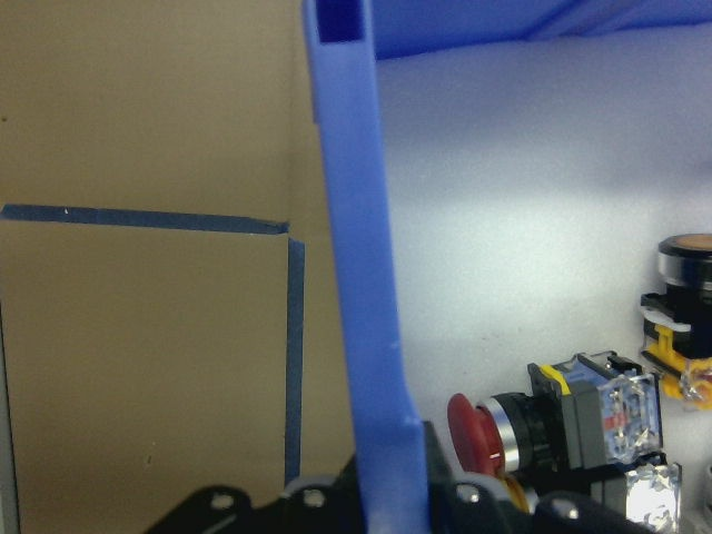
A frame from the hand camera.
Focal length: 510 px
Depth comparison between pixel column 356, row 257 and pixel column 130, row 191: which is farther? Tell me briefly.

pixel column 130, row 191

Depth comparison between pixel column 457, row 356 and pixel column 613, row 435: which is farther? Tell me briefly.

pixel column 457, row 356

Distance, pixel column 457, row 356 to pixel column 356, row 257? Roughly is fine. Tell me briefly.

It's about 9 inches.

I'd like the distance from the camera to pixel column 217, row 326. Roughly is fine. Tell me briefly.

13 inches.

